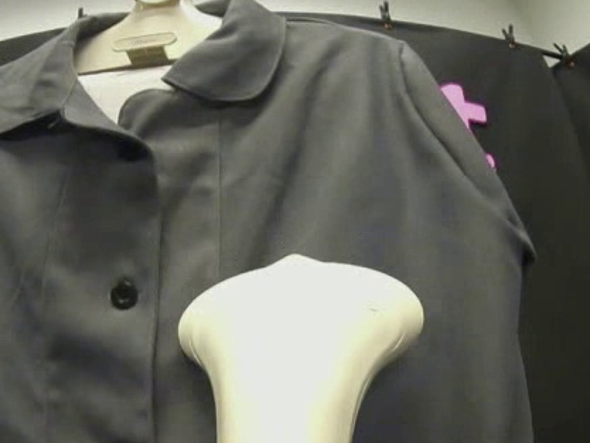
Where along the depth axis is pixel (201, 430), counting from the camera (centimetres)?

Approx. 20.5 cm

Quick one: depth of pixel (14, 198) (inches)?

Approx. 10.0 in

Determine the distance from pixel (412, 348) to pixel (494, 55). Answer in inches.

Approx. 47.4 in

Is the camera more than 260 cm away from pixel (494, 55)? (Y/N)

N

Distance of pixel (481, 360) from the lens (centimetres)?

Approx. 20.6 cm

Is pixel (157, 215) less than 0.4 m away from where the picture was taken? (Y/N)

Y

